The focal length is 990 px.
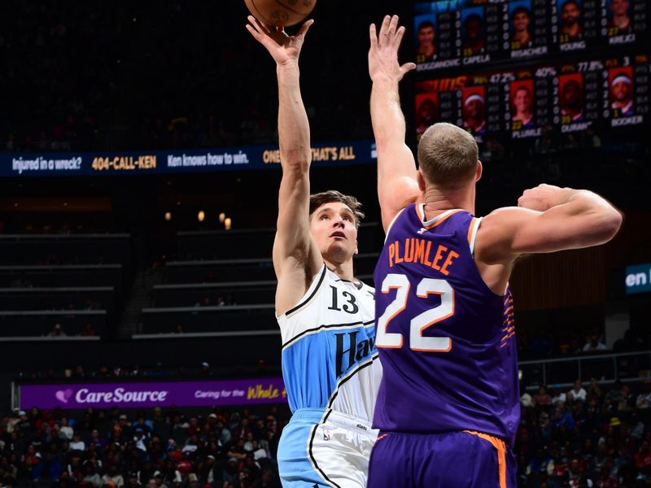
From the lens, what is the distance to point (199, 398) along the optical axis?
24766 millimetres

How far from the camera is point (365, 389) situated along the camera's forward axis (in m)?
4.93

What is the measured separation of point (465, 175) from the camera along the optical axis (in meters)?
3.70

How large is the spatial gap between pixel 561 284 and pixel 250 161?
988 centimetres

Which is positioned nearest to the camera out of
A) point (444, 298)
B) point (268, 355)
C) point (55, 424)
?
point (444, 298)

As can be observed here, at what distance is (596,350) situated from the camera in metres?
22.3

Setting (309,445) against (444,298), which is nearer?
(444,298)

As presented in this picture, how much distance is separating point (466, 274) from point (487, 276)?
73 millimetres

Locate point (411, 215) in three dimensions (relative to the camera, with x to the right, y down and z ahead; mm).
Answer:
(335, -113, 3859)

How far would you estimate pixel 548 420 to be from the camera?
18766 millimetres

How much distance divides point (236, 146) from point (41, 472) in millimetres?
12793

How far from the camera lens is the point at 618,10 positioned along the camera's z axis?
19828 mm

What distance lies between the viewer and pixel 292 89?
5121 millimetres

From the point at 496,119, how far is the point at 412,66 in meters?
16.6

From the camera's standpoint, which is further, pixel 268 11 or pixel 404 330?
pixel 268 11

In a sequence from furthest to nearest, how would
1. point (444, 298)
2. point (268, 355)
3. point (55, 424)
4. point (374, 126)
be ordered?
1. point (268, 355)
2. point (55, 424)
3. point (374, 126)
4. point (444, 298)

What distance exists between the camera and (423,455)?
354 cm

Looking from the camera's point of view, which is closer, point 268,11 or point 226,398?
point 268,11

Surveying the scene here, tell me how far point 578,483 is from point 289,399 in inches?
469

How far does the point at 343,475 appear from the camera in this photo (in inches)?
185

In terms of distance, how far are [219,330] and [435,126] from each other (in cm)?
2442

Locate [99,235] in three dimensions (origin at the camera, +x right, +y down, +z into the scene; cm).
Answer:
(-719, -27, 3152)

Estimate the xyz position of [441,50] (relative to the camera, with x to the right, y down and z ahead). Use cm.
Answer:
(254, -423, 2167)
